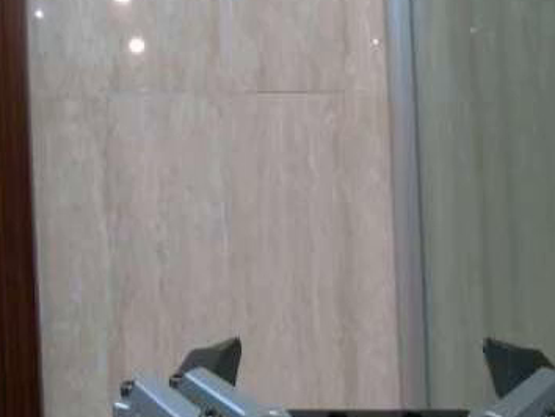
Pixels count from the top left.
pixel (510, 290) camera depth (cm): 59.9
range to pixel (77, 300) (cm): 69.4
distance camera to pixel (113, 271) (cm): 70.2
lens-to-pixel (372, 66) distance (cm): 76.8
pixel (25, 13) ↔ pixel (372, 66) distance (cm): 47.2
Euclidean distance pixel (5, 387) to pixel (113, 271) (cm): 15.8
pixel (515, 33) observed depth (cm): 56.8
